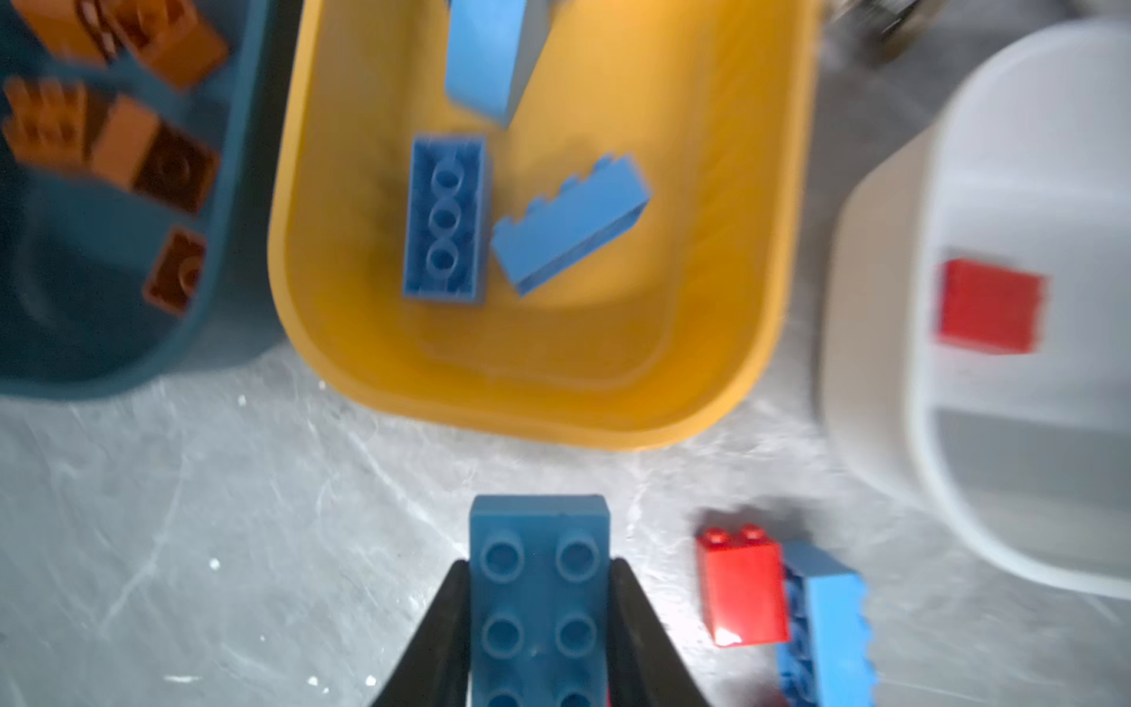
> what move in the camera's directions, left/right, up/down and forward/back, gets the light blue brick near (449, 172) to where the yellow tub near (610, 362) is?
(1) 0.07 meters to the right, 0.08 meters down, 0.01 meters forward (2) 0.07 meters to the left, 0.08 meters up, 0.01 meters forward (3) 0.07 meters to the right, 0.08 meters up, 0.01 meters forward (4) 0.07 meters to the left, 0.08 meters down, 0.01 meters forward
(1) 0.07 meters to the right, 0.08 meters down, 0.01 meters forward
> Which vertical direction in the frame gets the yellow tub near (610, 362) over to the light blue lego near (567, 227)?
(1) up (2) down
(1) up
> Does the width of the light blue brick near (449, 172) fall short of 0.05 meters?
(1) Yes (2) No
(1) Yes
